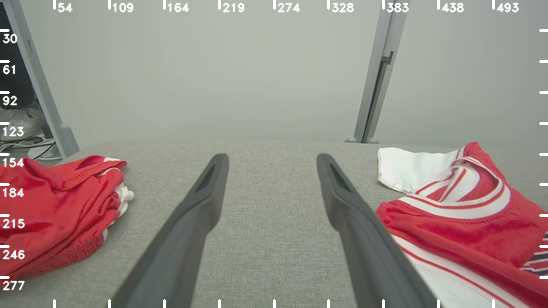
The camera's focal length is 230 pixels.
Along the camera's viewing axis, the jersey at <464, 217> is 221 mm out.
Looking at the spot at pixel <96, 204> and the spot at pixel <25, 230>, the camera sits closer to the spot at pixel <25, 230>.
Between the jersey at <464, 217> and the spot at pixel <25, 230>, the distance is 392 mm.
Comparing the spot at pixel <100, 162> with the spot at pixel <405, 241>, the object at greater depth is the spot at pixel <100, 162>.
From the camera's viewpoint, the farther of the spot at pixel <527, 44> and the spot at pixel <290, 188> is the spot at pixel <527, 44>.
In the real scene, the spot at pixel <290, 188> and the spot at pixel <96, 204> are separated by 208 mm, point to point.
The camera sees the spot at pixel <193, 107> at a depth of 700 mm.
